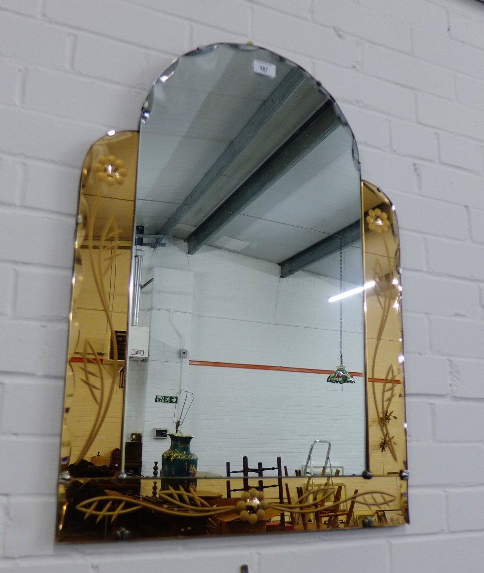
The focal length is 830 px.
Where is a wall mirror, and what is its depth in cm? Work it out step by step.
Pixel: (232, 315)
Opposite edges: (225, 532), (239, 47)
Apparent span = sqrt((239 - 225)^2 + (532 - 47)^2) = 485 px
Actual span ≈ 68.0 cm
Depth = focal length * actual span / apparent span = 830 * 68.0 / 485 = 116.4 cm
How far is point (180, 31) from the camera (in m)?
1.229
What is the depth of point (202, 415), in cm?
111.4
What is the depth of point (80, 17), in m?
1.170
